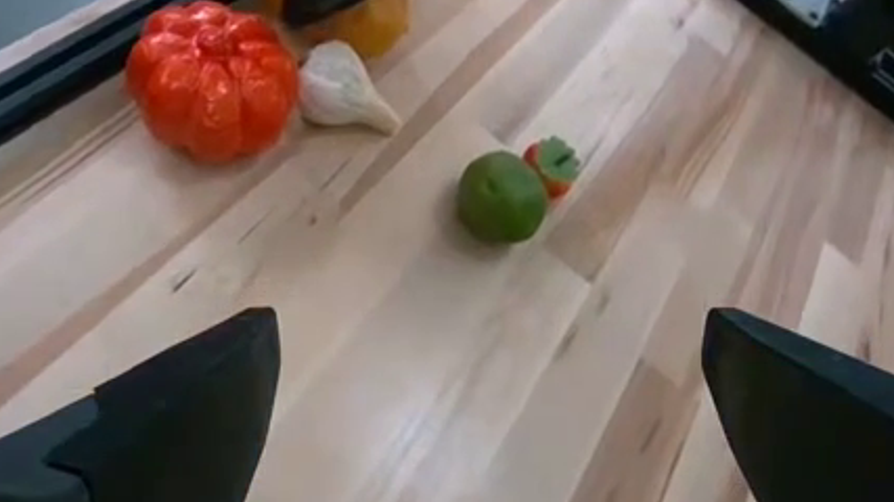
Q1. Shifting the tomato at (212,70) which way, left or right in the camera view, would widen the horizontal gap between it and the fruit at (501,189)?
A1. Left.

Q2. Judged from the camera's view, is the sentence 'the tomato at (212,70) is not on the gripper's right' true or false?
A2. True.

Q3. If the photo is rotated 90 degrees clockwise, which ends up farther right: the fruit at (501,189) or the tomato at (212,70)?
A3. The tomato.

